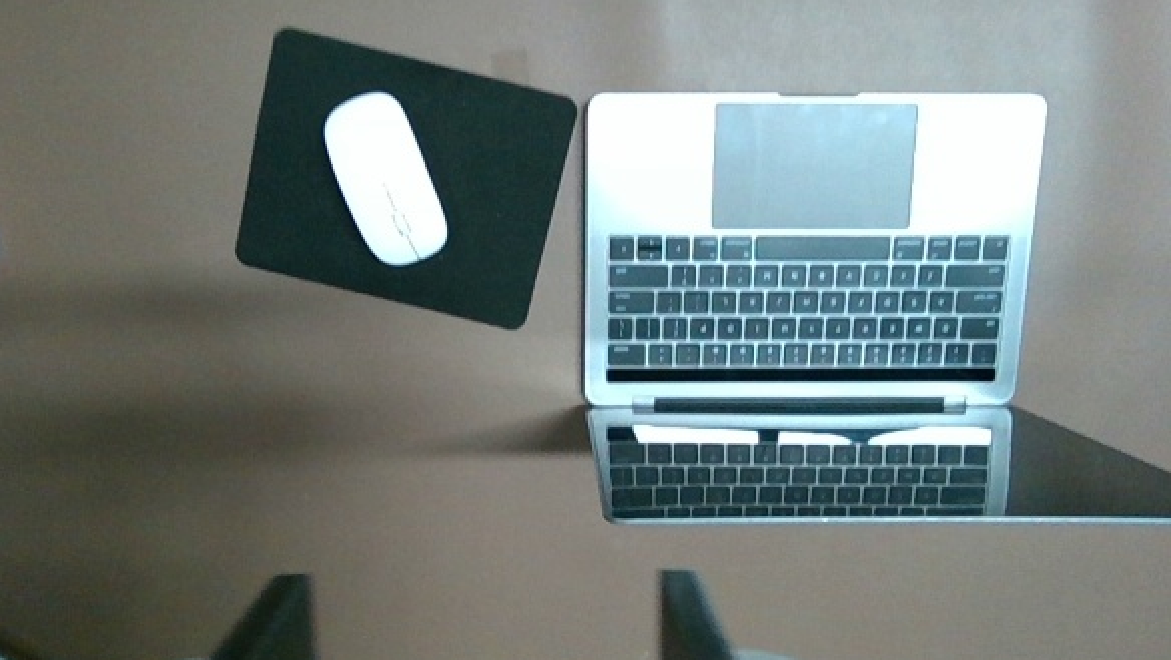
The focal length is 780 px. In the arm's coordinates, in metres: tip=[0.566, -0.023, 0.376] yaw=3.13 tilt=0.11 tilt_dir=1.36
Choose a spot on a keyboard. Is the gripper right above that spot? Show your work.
Keyboard: pixel (700, 305)
Going straight down, the gripper lands at: (532, 294)
Gap right in the picture ≈ 0.115 m
Gap up in the picture ≈ -0.009 m
Picture right, in the arm's axes = (cos(yaw), sin(yaw)) = (cos(3.13), sin(3.13)) = (-1.000, 0.012)
Picture up, in the arm's axes = (-sin(yaw), cos(yaw)) = (-0.012, -1.000)
Move = gap right × picture right + gap up × picture up = 0.115 × (-1.000, 0.012) + (-0.009) × (-0.012, -1.000) = (-0.115, 0.010) m
New position = tip + move = (0.566, -0.023) + (-0.115, 0.010) = (0.451, -0.013) m
Distance to move = √((-0.115)² + 0.010²) = 0.115 m
Lined up (within 0.02 m)? 0.115 ≥ 0.02, so no
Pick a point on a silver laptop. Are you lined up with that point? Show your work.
Silver laptop: pixel (807, 261)
Going straight down, the gripper lands at: (532, 294)
Gap right in the picture ≈ 0.187 m
Gap up in the picture ≈ 0.020 m
Picture right, in the arm's axes = (cos(yaw), sin(yaw)) = (cos(3.13), sin(3.13)) = (-1.000, 0.012)
Picture up, in the arm's axes = (-sin(yaw), cos(yaw)) = (-0.012, -1.000)
Move = gap right × picture right + gap up × picture up = 0.187 × (-1.000, 0.012) + 0.020 × (-0.012, -1.000) = (-0.187, -0.018) m
New position = tip + move = (0.566, -0.023) + (-0.187, -0.018) = (0.379, -0.041) m
Distance to move = √((-0.187)² + (-0.018)²) = 0.188 m
Lined up (within 0.02 m)? 0.188 ≥ 0.02, so no
